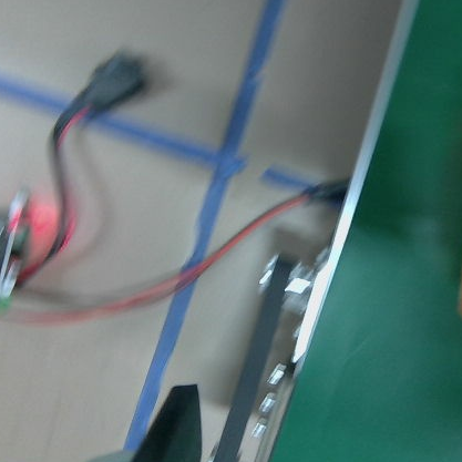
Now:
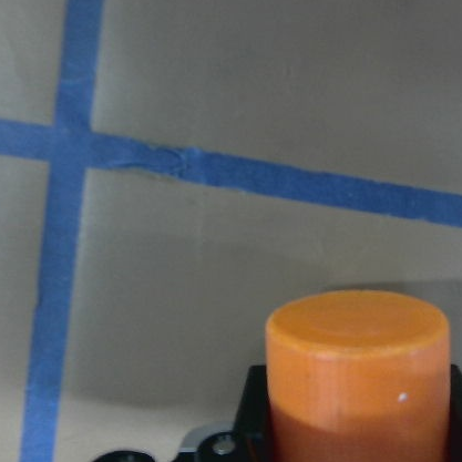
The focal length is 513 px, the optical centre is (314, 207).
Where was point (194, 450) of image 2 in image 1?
on the gripper
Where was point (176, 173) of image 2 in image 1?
out of view
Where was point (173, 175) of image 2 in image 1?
out of view
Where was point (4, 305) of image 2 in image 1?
out of view
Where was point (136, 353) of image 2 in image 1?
out of view
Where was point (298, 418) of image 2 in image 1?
out of view
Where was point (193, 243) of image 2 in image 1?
out of view
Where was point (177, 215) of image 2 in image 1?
out of view
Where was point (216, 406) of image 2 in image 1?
out of view
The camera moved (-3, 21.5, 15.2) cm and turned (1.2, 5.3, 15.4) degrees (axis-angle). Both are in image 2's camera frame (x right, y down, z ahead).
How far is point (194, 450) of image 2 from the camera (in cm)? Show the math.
In image 1: it moves with the camera, so can't triangulate
Depth ~ 11.1 cm
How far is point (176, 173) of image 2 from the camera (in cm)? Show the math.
In image 1: out of view, so can't triangulate
Depth ~ 15.3 cm
